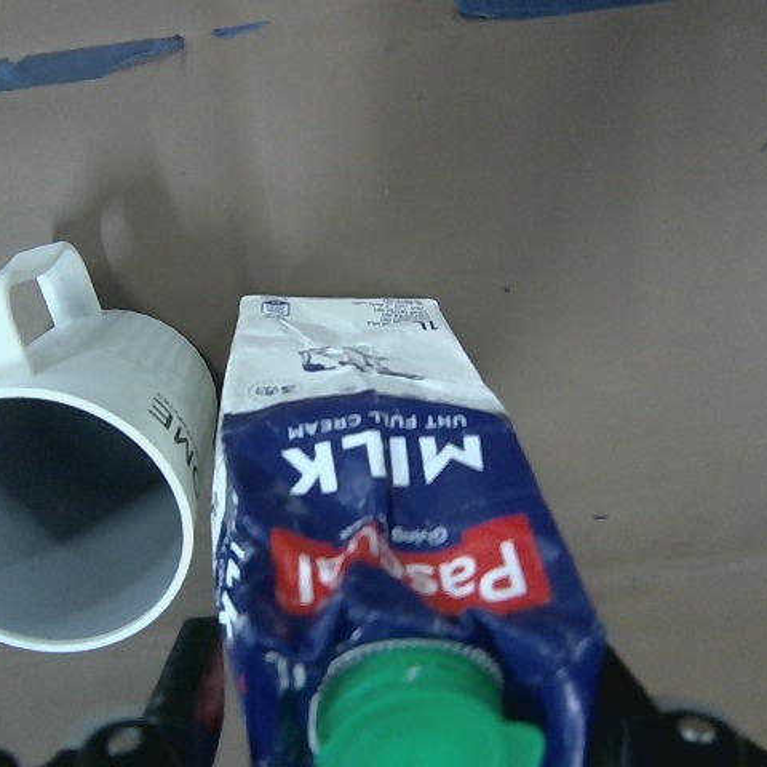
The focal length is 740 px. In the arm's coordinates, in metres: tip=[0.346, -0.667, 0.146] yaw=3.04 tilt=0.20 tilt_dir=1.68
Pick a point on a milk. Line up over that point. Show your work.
Milk: at (406, 528)
Where the gripper would land: (345, 427)
Offset right in the image ≈ 0.002 m
Offset up in the image ≈ 0.036 m (measured in the arm's xy plane; from this camera angle, the point appears below the landing spot)
Image right, in the arm's axes = (cos(yaw), sin(yaw)) = (cos(3.04), sin(3.04)) = (-0.995, 0.101)
Image up, in the arm's axes = (-sin(yaw), cos(yaw)) = (-0.101, -0.995)
Move = offset right × image right + offset up × image up = 0.002 × (-0.995, 0.101) + 0.036 × (-0.101, -0.995) = (-0.006, -0.036) m
Target = tip + move = (0.346, -0.667) + (-0.006, -0.036) = (0.340, -0.703) m
Distance to move = √((-0.006)² + (-0.036)²) = 0.036 m
Already lined up (within 0.02 m)? 0.036 ≥ 0.02, so no
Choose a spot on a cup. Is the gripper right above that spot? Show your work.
Cup: at (55, 510)
Where the gripper would land: (345, 427)
Offset right in the image ≈ -0.104 m
Offset up in the image ≈ -0.013 m
Image right, in the arm's axes = (cos(yaw), sin(yaw)) = (cos(3.04), sin(3.04)) = (-0.995, 0.101)
Image up, in the arm's axes = (-sin(yaw), cos(yaw)) = (-0.101, -0.995)
Move = offset right × image right + offset up × image up = -0.104 × (-0.995, 0.101) + (-0.013) × (-0.101, -0.995) = (0.105, 0.002) m
Target = tip + move = (0.346, -0.667) + (0.105, 0.002) = (0.451, -0.665) m
Distance to move = √(0.105² + 0.002²) = 0.105 m
Lined up (within 0.02 m)? 0.105 ≥ 0.02, so no
